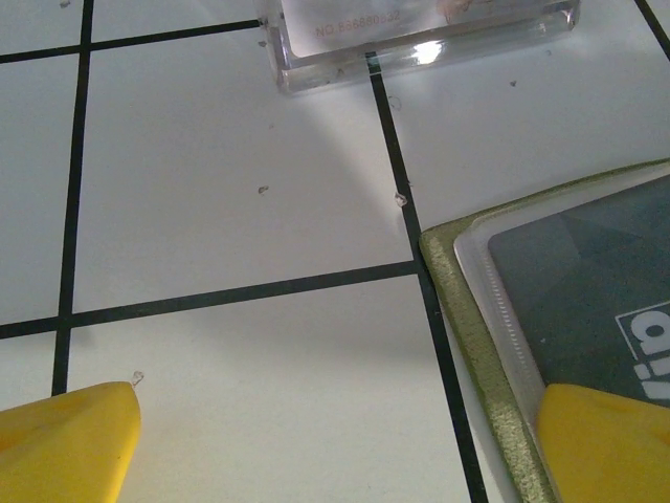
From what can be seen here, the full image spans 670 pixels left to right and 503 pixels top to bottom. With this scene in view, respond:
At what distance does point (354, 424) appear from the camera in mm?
101

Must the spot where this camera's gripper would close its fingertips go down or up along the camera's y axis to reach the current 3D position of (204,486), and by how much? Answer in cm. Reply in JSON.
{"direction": "down", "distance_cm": 2.1}

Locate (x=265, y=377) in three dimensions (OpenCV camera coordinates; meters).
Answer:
(-0.017, 0.032, 0.106)

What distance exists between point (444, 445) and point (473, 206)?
6.5 cm

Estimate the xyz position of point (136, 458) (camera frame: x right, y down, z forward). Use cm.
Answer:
(-4.8, 5.0, 10.0)

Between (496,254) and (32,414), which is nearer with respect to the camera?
(32,414)

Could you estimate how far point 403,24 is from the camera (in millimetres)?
133

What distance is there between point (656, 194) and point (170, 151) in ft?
0.463

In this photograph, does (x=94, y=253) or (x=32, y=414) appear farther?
(x=94, y=253)

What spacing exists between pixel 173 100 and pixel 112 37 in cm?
4.0

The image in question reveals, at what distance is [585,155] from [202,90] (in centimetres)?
12.5

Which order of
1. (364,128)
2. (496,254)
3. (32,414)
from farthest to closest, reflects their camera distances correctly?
1. (364,128)
2. (496,254)
3. (32,414)

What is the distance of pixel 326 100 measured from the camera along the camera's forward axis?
0.445ft

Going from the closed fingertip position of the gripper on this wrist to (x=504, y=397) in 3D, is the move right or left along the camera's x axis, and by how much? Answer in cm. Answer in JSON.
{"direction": "right", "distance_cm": 4.0}

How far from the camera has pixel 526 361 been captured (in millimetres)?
98

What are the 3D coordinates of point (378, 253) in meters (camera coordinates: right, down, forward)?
(0.013, 0.000, 0.117)

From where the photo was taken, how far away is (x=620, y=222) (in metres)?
0.107

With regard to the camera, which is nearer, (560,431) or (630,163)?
(560,431)

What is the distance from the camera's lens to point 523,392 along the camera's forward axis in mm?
97

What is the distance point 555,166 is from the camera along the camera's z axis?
0.409ft

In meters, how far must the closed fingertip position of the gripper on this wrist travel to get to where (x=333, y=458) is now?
0.016

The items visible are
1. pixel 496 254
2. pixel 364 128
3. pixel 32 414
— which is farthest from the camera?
pixel 364 128

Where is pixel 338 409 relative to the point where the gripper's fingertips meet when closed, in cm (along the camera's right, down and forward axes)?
(0.0, 0.4, 0.9)

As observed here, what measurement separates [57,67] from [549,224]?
0.554ft

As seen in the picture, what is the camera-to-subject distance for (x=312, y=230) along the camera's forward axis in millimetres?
120

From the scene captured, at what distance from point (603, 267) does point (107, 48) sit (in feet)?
0.568

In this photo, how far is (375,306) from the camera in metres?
0.111
